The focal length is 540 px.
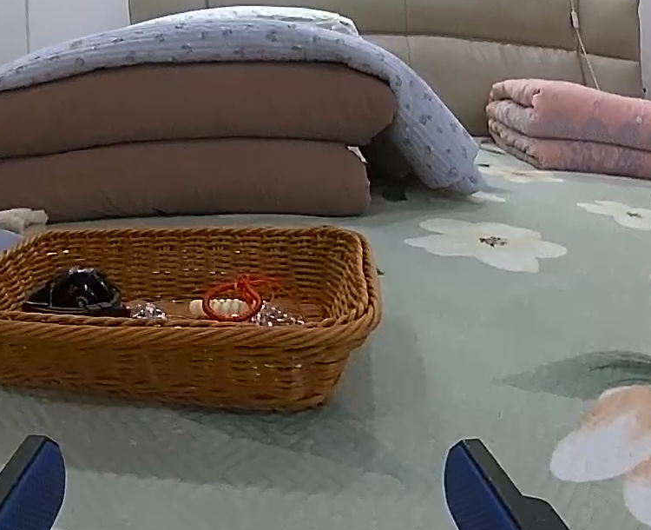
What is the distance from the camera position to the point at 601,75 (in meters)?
1.678

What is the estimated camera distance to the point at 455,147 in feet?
2.554

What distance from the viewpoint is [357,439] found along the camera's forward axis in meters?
0.273

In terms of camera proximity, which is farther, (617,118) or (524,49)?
(524,49)

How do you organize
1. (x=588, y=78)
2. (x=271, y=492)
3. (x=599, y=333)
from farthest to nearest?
(x=588, y=78) > (x=599, y=333) > (x=271, y=492)

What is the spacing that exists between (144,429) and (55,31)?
2102 mm

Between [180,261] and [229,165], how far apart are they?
31.7 centimetres

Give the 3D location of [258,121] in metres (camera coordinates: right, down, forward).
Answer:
(-0.089, -0.199, 0.714)

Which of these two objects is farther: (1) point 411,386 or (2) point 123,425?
(1) point 411,386

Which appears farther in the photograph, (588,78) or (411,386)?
(588,78)

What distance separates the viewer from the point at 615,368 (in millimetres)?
336

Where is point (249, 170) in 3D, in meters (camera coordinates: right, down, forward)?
(-0.102, -0.129, 0.715)

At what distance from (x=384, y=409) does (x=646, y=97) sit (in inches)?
86.65

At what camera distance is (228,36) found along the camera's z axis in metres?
0.685

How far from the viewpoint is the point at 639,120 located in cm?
117.8

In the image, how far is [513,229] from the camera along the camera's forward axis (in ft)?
2.216

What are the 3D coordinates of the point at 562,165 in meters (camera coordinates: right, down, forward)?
(0.595, -0.251, 1.229)

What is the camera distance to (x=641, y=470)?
0.775ft

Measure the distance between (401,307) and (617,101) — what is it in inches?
44.96

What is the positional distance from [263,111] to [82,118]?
25.6cm

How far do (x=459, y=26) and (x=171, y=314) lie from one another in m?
1.644

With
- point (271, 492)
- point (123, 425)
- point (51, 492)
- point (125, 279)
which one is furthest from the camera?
point (125, 279)

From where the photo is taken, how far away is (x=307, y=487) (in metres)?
0.237
